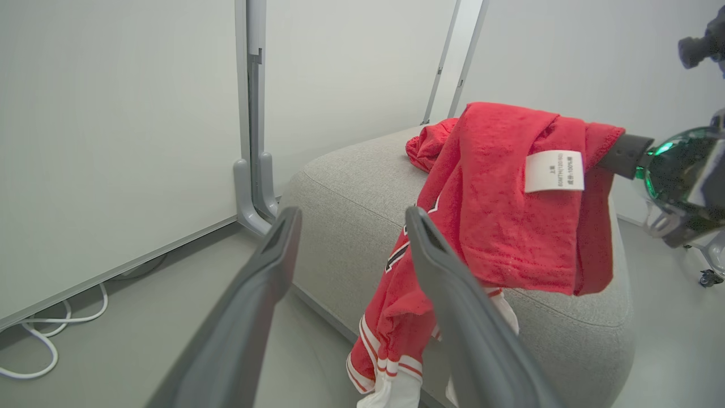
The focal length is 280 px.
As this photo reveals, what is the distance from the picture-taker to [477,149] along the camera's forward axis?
0.196 meters

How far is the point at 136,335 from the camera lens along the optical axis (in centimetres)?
52.2

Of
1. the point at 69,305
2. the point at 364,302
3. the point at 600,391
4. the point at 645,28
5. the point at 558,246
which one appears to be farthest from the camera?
the point at 645,28

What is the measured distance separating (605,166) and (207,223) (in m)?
0.770

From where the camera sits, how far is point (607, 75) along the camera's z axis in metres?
1.008

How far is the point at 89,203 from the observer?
1.559 feet

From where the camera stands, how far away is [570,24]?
1.020 metres

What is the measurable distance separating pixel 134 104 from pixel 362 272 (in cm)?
49.2

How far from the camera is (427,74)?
1.352 m

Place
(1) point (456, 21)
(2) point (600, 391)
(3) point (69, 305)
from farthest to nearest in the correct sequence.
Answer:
1. (1) point (456, 21)
2. (3) point (69, 305)
3. (2) point (600, 391)

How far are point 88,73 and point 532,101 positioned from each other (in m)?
1.408

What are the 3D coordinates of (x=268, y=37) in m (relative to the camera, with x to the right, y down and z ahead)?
(-0.215, -0.363, 0.634)

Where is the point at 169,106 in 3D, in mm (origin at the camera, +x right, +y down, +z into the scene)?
(-372, -169, 524)

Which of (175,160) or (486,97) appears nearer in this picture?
(175,160)

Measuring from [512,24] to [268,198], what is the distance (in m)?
1.202

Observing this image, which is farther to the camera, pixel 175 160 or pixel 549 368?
pixel 175 160

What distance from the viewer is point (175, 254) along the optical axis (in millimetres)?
717

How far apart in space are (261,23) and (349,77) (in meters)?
0.357

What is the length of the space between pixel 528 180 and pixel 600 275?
3.07 inches

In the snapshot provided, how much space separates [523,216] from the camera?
6.85 inches

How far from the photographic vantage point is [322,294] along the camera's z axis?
0.497m

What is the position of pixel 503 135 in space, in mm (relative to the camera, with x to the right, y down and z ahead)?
(97, -41, 190)

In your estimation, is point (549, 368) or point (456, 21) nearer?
point (549, 368)
